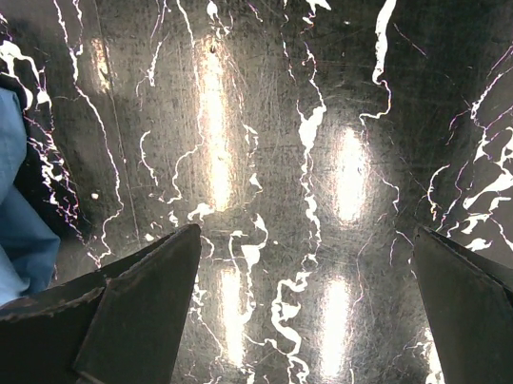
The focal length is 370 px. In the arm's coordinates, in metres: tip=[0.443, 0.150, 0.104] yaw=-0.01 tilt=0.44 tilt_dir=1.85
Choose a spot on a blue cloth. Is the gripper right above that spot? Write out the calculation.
Blue cloth: pixel (29, 243)
Where the gripper would land: (325, 153)
Gap right in the picture ≈ -0.214 m
Gap up in the picture ≈ -0.069 m
Picture right, in the arm's axes = (cos(yaw), sin(yaw)) = (cos(-0.01), sin(-0.01)) = (1.000, -0.010)
Picture up, in the arm's axes = (-sin(yaw), cos(yaw)) = (0.010, 1.000)
Move = gap right × picture right + gap up × picture up = -0.214 × (1.000, -0.010) + (-0.069) × (0.010, 1.000) = (-0.215, -0.067) m
Target = tip + move = (0.443, 0.150) + (-0.215, -0.067) = (0.228, 0.083) m
Length of the move = √((-0.215)² + (-0.067)²) = 0.225 m
Lined up (within 0.02 m)? 0.225 ≥ 0.02, so no
